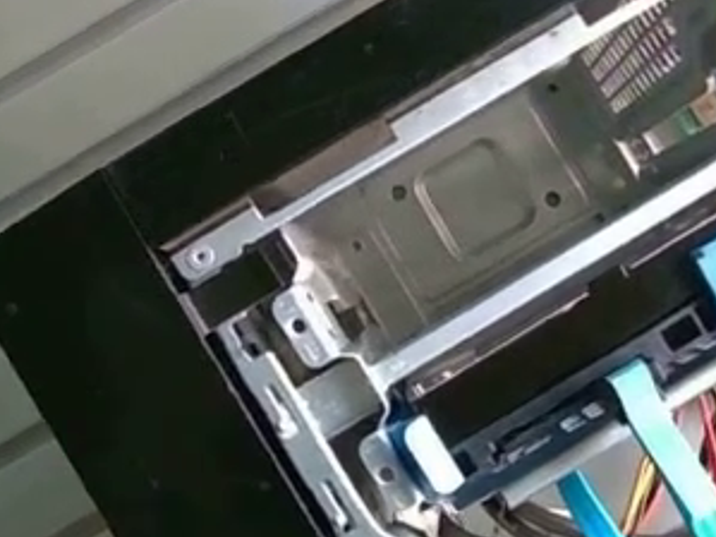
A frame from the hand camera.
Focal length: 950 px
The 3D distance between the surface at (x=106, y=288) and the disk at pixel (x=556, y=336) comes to 9.3 centimetres.
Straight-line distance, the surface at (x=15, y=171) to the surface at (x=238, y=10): 10.5 centimetres.
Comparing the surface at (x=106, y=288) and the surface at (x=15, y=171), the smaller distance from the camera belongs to the surface at (x=106, y=288).
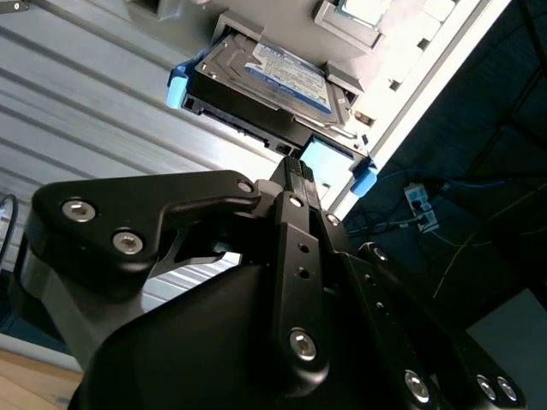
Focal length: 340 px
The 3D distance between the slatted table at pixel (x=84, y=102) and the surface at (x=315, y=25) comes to 23.7 centimetres.
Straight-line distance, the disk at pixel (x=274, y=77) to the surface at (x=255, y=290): 16.1 centimetres.
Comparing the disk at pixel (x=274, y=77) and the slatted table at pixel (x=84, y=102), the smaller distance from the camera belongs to the disk.
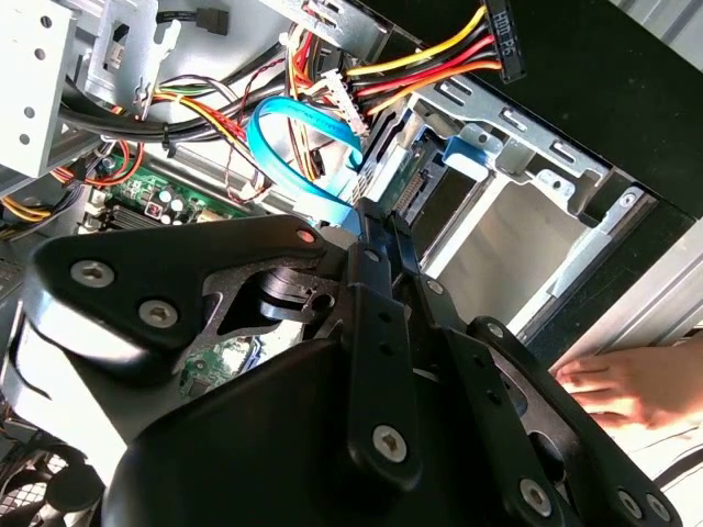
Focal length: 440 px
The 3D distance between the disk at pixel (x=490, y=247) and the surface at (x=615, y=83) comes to 14.7 centimetres.
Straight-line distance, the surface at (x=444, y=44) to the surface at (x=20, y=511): 40.4 centimetres.
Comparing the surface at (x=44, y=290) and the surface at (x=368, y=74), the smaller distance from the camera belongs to the surface at (x=44, y=290).
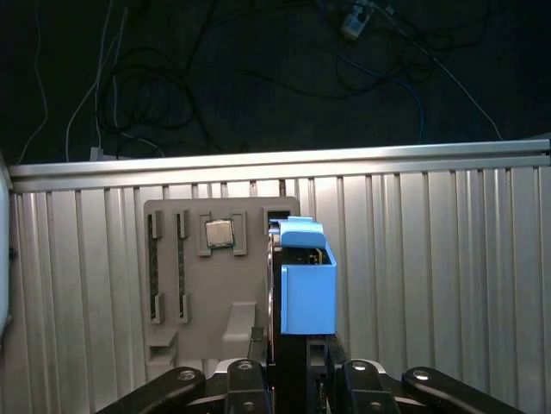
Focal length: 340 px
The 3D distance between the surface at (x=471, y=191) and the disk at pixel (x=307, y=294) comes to 44.8 centimetres.
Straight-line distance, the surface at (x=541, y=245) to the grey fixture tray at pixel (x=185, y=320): 50.6 centimetres.
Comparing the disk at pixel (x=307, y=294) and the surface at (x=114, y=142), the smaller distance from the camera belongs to the disk at pixel (x=307, y=294).
